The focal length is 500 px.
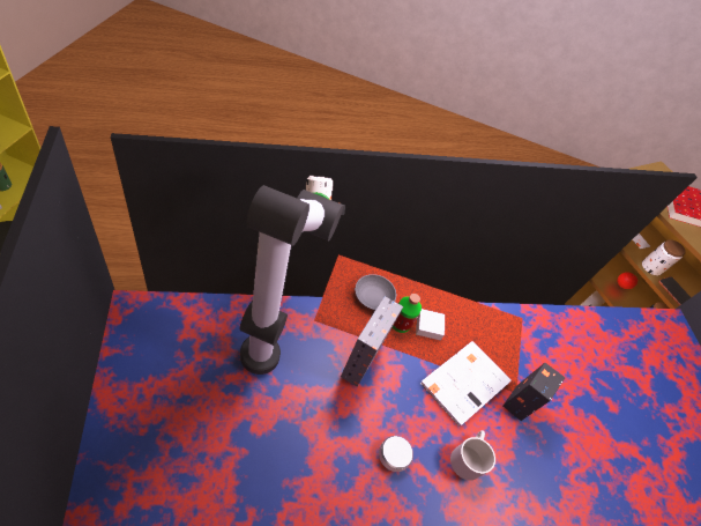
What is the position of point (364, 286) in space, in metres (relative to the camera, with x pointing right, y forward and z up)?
(0.043, 1.612, -0.075)

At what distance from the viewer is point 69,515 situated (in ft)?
3.532

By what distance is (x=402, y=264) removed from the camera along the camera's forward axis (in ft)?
6.820

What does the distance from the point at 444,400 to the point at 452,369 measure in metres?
0.105

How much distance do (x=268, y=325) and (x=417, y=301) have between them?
462 millimetres

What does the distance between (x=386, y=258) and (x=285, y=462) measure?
0.994 meters

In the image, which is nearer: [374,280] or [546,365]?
[546,365]

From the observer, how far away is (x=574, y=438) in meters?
1.459

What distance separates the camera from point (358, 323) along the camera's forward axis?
153.6 cm

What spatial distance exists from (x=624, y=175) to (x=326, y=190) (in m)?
1.094

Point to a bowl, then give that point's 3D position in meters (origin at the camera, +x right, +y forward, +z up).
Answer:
[374, 290], at (0.076, 1.615, -0.090)

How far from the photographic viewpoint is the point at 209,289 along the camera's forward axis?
6.893 feet

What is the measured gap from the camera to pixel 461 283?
2243 millimetres

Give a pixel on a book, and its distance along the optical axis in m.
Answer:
(465,383), 1.472 m

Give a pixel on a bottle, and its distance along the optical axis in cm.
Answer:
[408,313], 146.4 cm

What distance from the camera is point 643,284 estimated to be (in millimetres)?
2363

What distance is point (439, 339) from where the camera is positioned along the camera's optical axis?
1.555m

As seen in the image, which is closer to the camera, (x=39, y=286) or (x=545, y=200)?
(x=39, y=286)

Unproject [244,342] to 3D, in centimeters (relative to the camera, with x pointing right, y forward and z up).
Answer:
(-30.0, 138.1, -22.6)

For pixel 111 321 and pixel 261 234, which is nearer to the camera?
pixel 261 234

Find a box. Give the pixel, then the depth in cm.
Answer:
[534, 392], 135.2 cm
